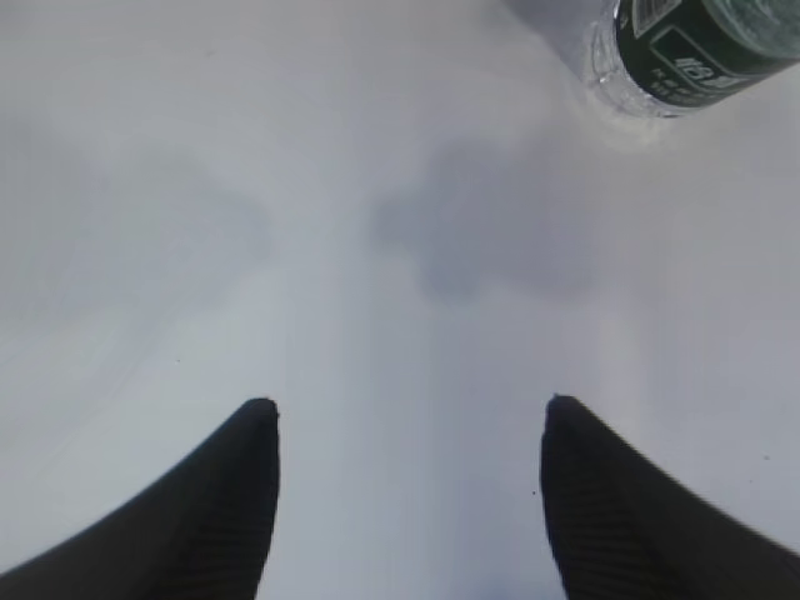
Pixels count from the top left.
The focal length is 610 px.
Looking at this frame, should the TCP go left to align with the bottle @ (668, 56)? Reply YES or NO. NO
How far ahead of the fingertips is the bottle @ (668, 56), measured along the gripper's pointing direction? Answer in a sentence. The axial distance from the jaws to the bottle @ (668, 56) is 0.128 metres.
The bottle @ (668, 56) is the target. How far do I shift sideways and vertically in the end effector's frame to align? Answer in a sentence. To center the bottle @ (668, 56) on the tool axis, the gripper moves 0.090 metres right and 0.068 metres up.
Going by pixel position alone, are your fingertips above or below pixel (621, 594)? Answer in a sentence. The fingertips appear above pixel (621, 594) in the camera image.
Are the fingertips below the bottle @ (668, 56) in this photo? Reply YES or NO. YES.
